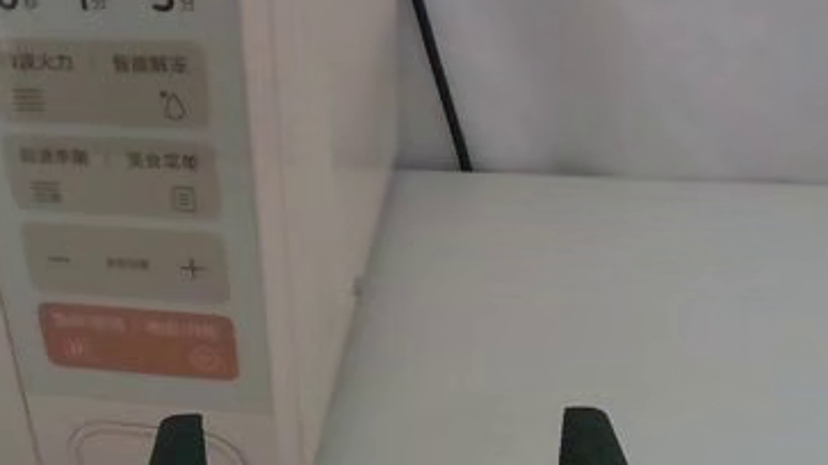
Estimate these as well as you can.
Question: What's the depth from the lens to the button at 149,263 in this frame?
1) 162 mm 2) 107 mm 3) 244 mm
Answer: 3

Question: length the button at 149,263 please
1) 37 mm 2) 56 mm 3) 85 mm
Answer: 2

